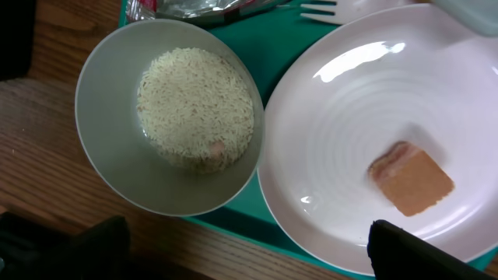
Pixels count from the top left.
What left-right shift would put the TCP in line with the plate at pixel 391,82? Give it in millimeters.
Right: 96 mm.
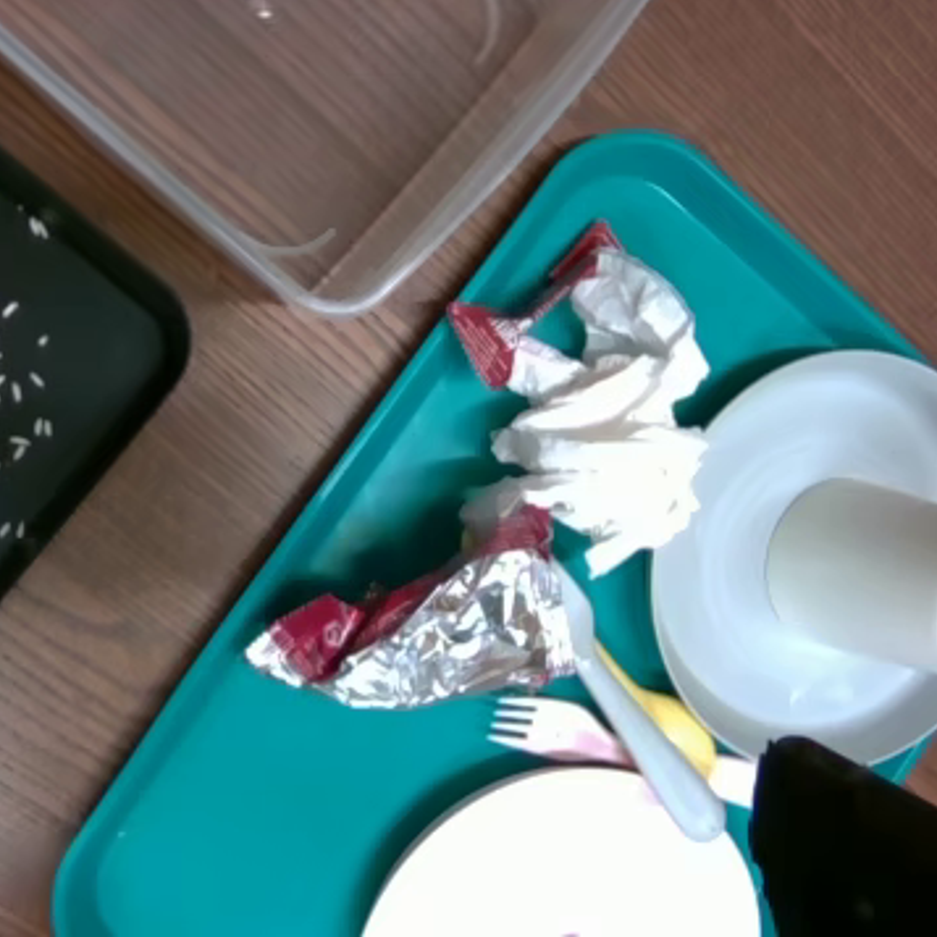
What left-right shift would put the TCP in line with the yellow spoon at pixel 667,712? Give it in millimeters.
Right: 134 mm.
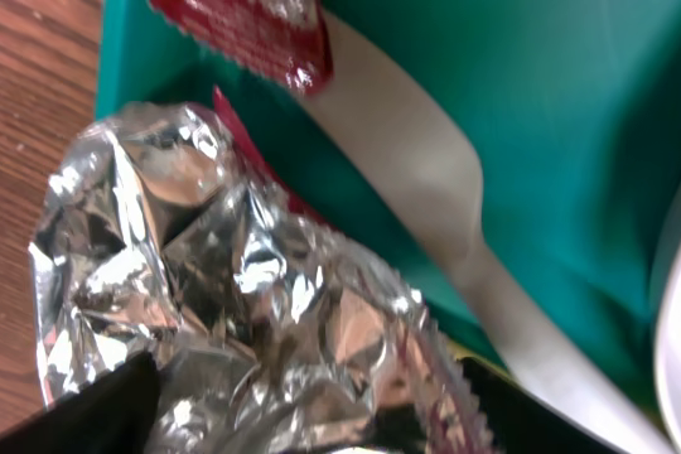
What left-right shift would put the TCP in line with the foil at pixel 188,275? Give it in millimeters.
Left: 23 mm.
